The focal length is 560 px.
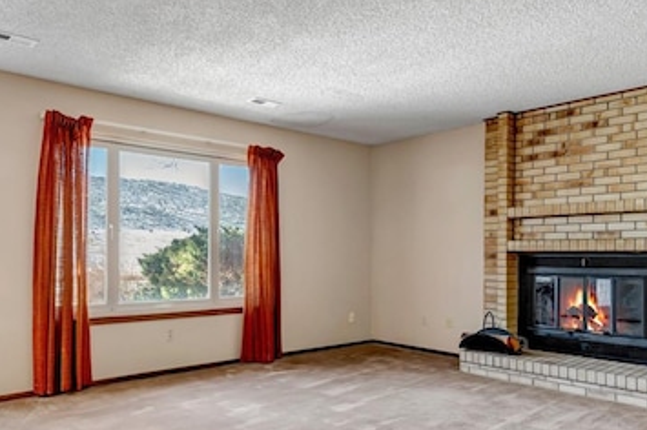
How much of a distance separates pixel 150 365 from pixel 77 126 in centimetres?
223

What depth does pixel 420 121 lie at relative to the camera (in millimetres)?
6020

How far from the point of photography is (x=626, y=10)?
3.39 m

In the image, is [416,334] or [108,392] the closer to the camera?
[108,392]

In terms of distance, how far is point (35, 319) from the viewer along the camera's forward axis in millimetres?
4272

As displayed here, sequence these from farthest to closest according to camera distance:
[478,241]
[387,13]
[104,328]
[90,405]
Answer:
[478,241]
[104,328]
[90,405]
[387,13]

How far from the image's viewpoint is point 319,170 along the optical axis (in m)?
6.71

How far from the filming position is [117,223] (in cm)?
496

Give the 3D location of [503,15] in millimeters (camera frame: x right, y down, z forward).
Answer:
(1041, -1154, 3417)

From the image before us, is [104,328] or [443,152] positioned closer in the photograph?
[104,328]

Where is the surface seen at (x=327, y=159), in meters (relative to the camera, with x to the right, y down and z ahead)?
(0.03, -0.66, 6.81)

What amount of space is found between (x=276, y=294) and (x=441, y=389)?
2.04 metres

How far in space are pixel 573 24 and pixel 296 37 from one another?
1.69 metres

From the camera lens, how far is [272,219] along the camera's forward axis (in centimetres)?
595

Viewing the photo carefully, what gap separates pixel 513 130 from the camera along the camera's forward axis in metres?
5.84

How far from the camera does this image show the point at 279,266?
6.03 meters

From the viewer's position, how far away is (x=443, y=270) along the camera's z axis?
6406 millimetres

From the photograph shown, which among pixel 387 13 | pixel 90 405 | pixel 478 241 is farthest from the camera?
pixel 478 241

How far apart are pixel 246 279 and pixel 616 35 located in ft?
12.5

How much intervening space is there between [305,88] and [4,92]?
2401 mm

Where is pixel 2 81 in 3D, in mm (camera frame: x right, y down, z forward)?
(-2523, -1046, 4298)

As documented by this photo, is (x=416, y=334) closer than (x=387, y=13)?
No

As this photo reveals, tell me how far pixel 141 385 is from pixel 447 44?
11.9ft
